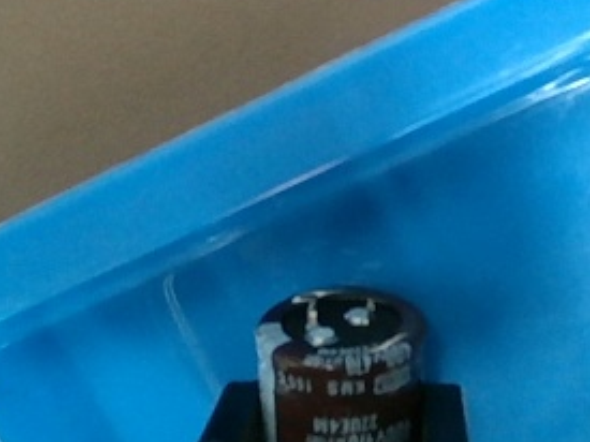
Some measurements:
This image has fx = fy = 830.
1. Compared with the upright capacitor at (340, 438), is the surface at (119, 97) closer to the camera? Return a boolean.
False
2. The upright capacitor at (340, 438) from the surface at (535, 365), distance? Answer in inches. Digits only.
1.8
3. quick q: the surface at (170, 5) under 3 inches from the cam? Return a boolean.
False
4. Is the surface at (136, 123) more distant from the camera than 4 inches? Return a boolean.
True
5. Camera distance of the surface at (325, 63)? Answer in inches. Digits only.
6.0
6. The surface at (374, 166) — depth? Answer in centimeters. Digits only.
15.5
